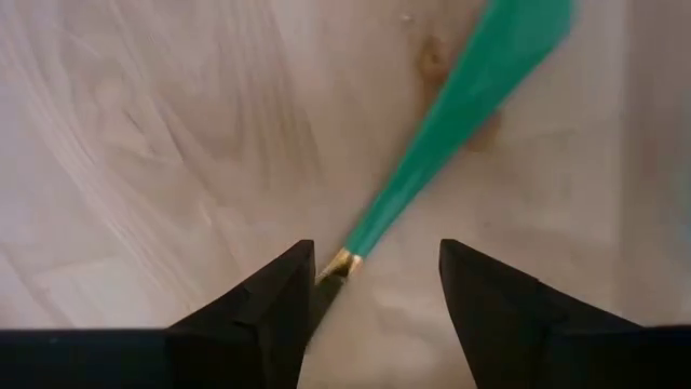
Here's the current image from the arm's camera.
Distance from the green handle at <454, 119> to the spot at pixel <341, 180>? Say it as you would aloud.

four centimetres

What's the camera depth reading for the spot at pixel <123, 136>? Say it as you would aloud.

twelve centimetres

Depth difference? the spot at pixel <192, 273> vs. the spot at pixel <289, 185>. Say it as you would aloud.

two centimetres

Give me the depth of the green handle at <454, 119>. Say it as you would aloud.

eleven centimetres

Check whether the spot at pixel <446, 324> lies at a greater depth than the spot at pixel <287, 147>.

yes

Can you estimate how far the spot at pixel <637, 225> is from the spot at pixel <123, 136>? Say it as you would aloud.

nineteen centimetres

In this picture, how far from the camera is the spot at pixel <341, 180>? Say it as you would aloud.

thirteen centimetres

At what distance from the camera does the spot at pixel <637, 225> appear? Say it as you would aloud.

thirteen centimetres

